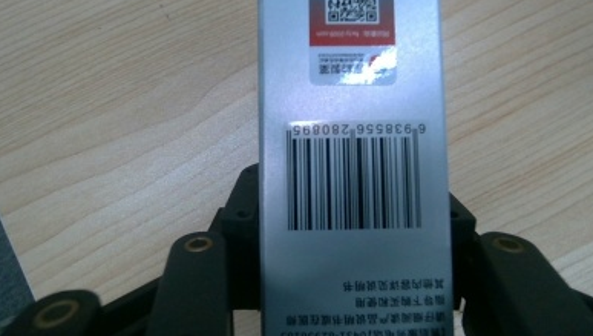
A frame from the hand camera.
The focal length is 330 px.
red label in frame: yes
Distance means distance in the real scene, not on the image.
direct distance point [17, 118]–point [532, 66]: 240 millimetres
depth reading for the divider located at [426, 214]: divider not visible
